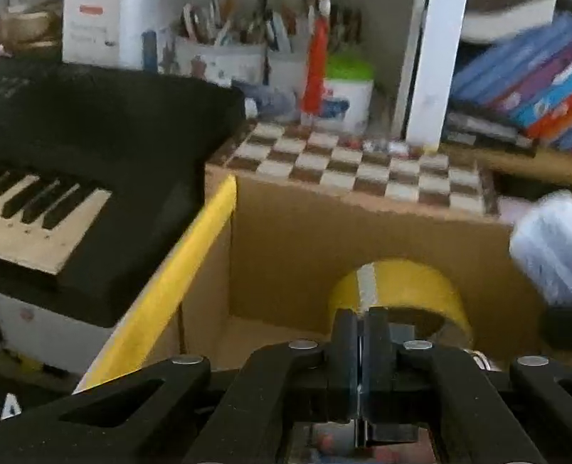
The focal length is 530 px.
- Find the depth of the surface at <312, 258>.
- Around 14 inches
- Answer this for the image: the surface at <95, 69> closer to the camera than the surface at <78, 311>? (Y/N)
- N
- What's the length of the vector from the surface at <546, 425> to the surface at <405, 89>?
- Around 22 inches
